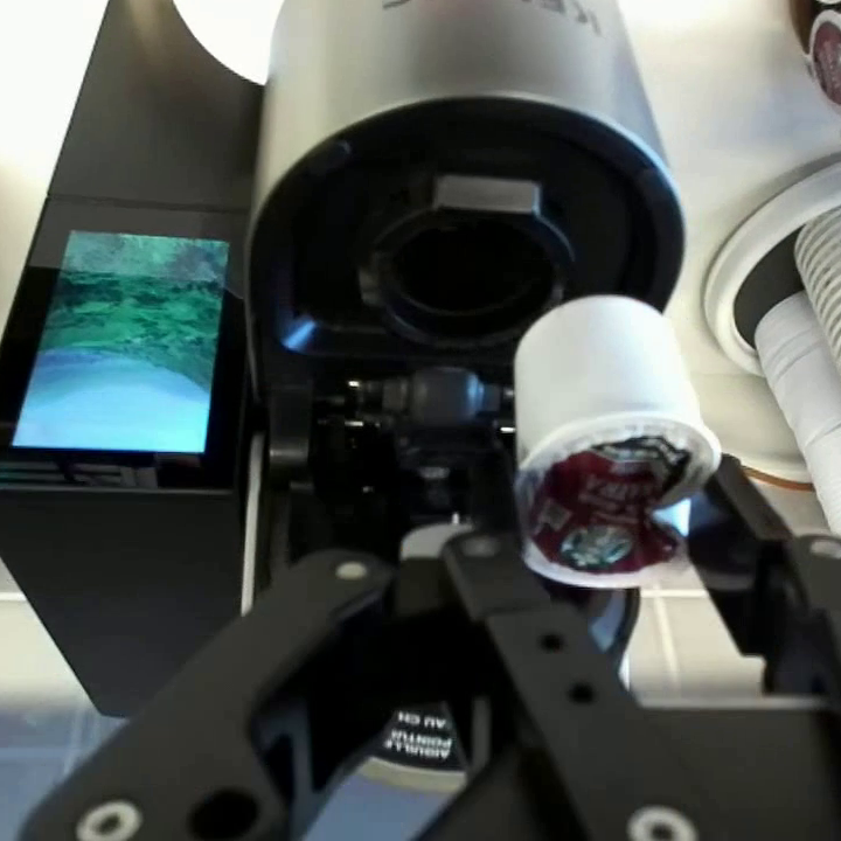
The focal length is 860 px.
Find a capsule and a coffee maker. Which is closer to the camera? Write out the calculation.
Capsule: pixel (613, 437), depth ≈ 15.7 cm
Coffee maker: pixel (463, 259), depth ≈ 23.9 cm
Comparison: 15.7 < 23.9
Closer: capsule
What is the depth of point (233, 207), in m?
0.330
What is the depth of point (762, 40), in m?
0.499
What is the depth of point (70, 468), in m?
0.256
